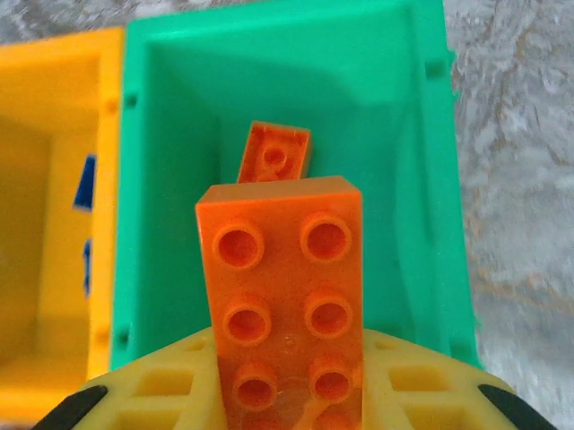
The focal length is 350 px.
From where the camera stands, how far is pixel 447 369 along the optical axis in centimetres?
6.7

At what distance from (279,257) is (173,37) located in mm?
113

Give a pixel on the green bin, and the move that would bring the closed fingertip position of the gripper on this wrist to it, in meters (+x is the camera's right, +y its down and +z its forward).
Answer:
[179, 107], offset (-0.050, -0.084, 0.066)

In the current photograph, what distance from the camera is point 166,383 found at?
0.069 meters

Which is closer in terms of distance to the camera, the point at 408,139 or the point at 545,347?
the point at 408,139

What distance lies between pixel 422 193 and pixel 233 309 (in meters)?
0.083

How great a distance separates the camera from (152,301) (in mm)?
132

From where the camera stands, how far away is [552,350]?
0.542ft

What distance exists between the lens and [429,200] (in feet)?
0.366

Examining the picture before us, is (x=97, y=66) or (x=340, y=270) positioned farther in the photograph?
(x=97, y=66)

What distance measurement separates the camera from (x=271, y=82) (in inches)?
6.61

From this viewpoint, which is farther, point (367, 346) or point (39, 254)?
point (39, 254)

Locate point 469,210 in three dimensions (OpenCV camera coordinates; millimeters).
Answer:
(94, -2, 180)

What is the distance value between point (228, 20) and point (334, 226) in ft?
0.346

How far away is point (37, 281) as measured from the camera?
8.58 inches

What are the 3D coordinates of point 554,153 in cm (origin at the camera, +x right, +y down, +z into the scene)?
(13.5, -3.1, 17.5)

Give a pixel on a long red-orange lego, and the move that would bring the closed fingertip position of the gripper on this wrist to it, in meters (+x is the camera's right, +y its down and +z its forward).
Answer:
[287, 278], offset (-0.001, -0.023, -0.026)

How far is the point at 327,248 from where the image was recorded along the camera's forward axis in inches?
2.58

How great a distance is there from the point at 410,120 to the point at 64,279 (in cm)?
21.9
